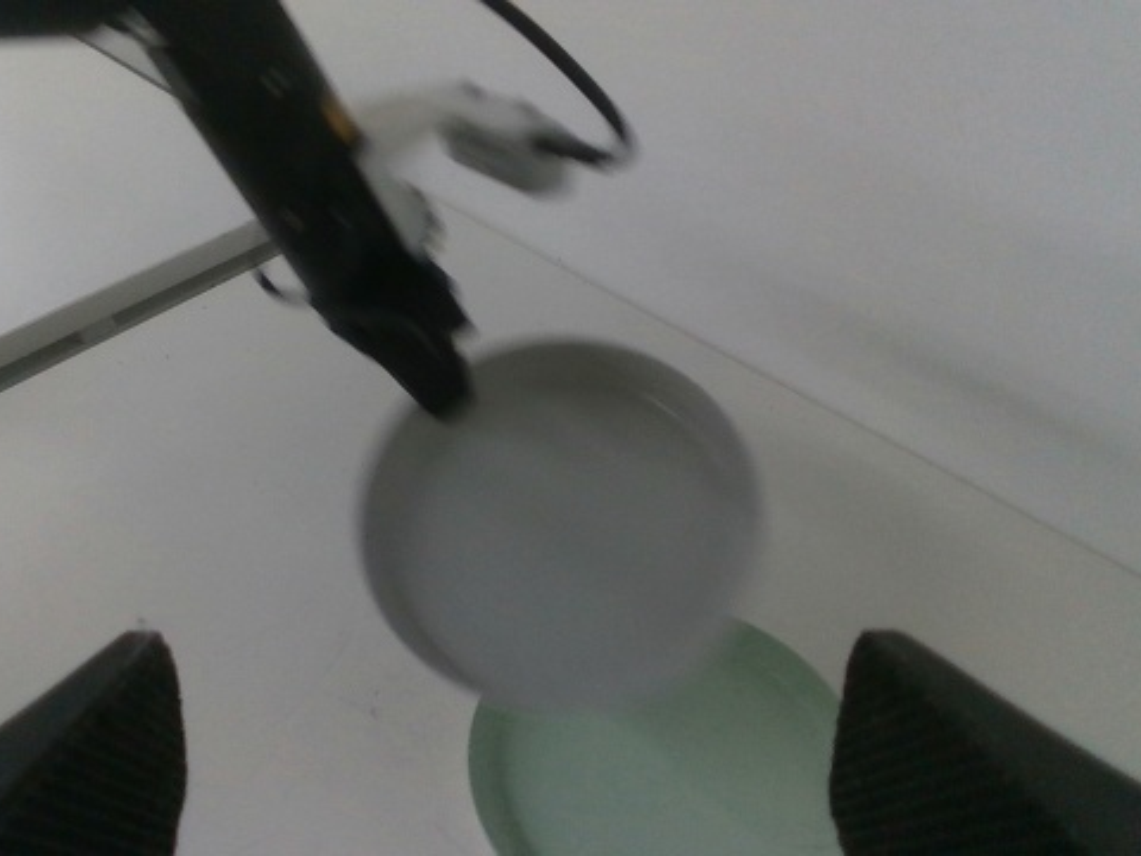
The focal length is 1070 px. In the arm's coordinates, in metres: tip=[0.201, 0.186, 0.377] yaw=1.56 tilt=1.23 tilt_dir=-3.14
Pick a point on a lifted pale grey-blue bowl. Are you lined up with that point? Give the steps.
Lifted pale grey-blue bowl: at (564, 524)
Going straight down, the gripper lands: below the picture
Error right in the picture ≈ 0.030 m
Error up in the picture ≈ 0.238 m
Picture right, in the arm's axes = (cos(yaw), sin(yaw)) = (cos(1.56), sin(1.56)) = (0.011, 1.000)
Picture up, in the arm's axes = (-sin(yaw), cos(yaw)) = (-1.000, 0.011)
Move = error right * picture right + error up * picture up = 0.030 * (0.011, 1.000) + 0.238 * (-1.000, 0.011) = (-0.238, 0.033) m
New position = tip + move = (0.201, 0.186) + (-0.238, 0.033) = (-0.037, 0.219) m
Length of the move = sqrt((-0.238)^2 + 0.033^2) = 0.240 m
Lined up (within 0.02 m)? 0.240 >= 0.02, so no
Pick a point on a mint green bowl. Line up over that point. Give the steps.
Mint green bowl: at (695, 762)
Going straight down, the gripper lands: below the picture
Error right in the picture ≈ 0.096 m
Error up in the picture ≈ 0.221 m
Picture right, in the arm's axes = (cos(yaw), sin(yaw)) = (cos(1.56), sin(1.56)) = (0.011, 1.000)
Picture up, in the arm's axes = (-sin(yaw), cos(yaw)) = (-1.000, 0.011)
Move = error right * picture right + error up * picture up = 0.096 * (0.011, 1.000) + 0.221 * (-1.000, 0.011) = (-0.220, 0.098) m
New position = tip + move = (0.201, 0.186) + (-0.220, 0.098) = (-0.019, 0.284) m
Length of the move = sqrt((-0.220)^2 + 0.098^2) = 0.241 m
Already lined up (within 0.02 m)? 0.241 >= 0.02, so no
